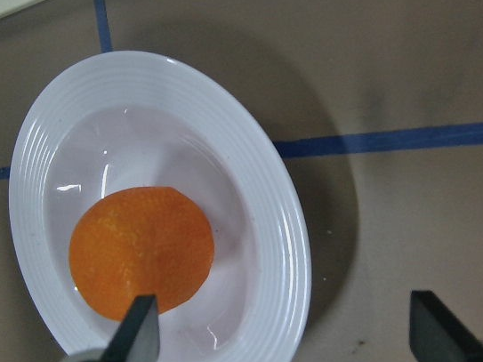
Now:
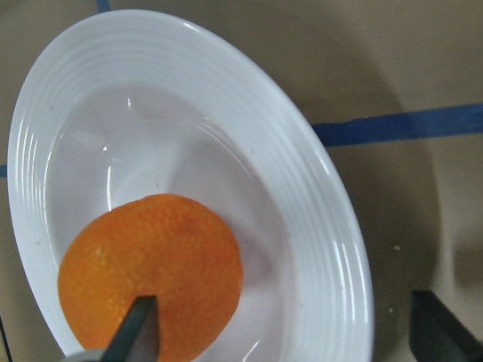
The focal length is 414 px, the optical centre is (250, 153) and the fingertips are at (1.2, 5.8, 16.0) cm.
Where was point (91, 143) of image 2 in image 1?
[90, 149]
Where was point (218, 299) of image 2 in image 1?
[196, 260]
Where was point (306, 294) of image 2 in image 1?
[264, 263]
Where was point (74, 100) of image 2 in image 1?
[80, 115]
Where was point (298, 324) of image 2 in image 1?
[257, 287]
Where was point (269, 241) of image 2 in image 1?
[236, 226]
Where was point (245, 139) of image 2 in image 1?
[223, 149]
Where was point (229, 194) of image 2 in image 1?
[205, 191]
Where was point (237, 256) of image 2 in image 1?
[211, 235]
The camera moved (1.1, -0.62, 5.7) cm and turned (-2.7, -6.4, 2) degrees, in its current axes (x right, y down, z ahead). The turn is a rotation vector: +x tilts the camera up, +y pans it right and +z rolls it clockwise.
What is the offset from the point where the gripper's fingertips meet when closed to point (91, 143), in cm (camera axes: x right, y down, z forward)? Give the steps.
In image 1: (90, 149)
Lens distortion: small
With the camera's turn undone = (90, 149) rotated by (2.7, 6.4, -2) degrees = (141, 135)
Parallax in x = 141 − 91 = 50 px
Pixels from centre = 141 − 250 = -109 px
Depth = (focal length × move right − pixels from centre × move ahead) ÷ parallax = (414 × 1.1 − (-109) × 5.7) ÷ 50 = (455.4 − (-621.3)) ÷ 50 = 1076.7 ÷ 50 = 21.5 cm
Right of the camera = (x − centre x) × depth ÷ focal length = (91 − 250) × 21.5 ÷ 414 = -8.3 cm
Down from the camera = (y − centre y) × depth ÷ focal length = (143 − 153) × 21.5 ÷ 414 = -0.5 cm
From the fingertips = (right, down, depth) − fingertips = (-8.3, -0.5, 21.5) − (1.2, 5.8, 16.0) = (-9.5, -6.3, 5.5) cm
Between the fingers? no
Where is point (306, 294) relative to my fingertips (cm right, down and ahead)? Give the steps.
In image 1: (264, 263)
Lens distortion: small
With the camera's turn undone = (264, 263) rotated by (2.7, 6.4, -2) degrees = (314, 242)
Parallax in y = 242 − 294 = -52 px
Pixels from centre = 242 − 153 = 89 px
Depth = (focal length × move down − pixels from centre × move ahead) ÷ parallax = (414 × (-0.62) − 89 × 5.7) ÷ (-52) = (-256.68 − 507.3) ÷ (-52) = -763.98 ÷ (-52) = 14.7 cm
Right of the camera = (x − centre x) × depth ÷ focal length = (306 − 250) × 14.7 ÷ 414 = 2.0 cm
Down from the camera = (y − centre y) × depth ÷ focal length = (294 − 153) × 14.7 ÷ 414 = 5.0 cm
From the fingertips = (right, down, depth) − fingertips = (2.0, 5.0, 14.7) − (1.2, 5.8, 16.0) = (0.8, -0.8, -1.3) cm
Between the fingers? yes
